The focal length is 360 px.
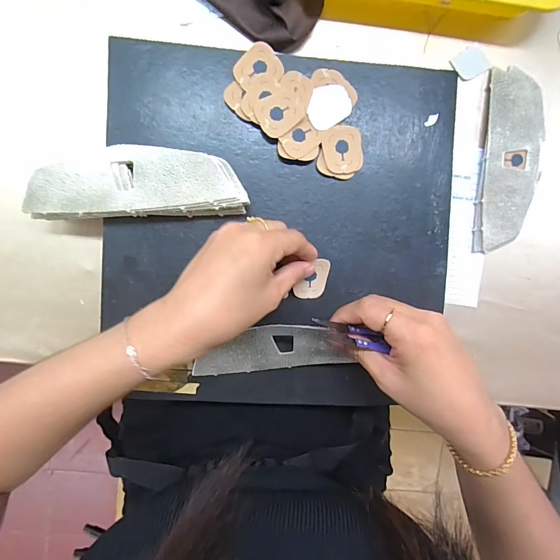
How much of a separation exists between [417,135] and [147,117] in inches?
9.13

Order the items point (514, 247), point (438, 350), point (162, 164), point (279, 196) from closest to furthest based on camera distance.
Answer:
point (438, 350), point (162, 164), point (279, 196), point (514, 247)

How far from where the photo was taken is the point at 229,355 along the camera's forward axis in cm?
31.0

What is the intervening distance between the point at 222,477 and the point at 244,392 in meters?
0.112

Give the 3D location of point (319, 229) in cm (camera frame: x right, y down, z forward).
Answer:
(3.5, -4.5, 31.8)

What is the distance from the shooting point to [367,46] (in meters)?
0.324

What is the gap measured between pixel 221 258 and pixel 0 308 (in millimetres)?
237

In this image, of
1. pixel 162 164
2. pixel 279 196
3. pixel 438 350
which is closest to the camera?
pixel 438 350

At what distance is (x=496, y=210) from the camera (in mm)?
339

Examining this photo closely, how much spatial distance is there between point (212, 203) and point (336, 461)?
0.892 feet

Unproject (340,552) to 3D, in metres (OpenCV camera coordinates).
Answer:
(0.034, 0.154, 0.201)

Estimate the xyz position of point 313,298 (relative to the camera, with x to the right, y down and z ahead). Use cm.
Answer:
(3.0, 1.7, 32.0)

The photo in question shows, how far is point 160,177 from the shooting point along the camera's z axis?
0.927 feet

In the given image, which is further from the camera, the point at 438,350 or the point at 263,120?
the point at 263,120

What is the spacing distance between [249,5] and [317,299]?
263 mm

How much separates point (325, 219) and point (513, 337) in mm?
233

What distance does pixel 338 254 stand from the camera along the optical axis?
321 millimetres

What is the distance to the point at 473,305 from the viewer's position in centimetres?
35.5

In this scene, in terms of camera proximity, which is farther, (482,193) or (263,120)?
(482,193)

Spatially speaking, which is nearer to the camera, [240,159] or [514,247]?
[240,159]

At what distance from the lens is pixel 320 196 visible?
0.315 meters

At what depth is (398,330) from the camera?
0.243 meters

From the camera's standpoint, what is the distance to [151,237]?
309mm
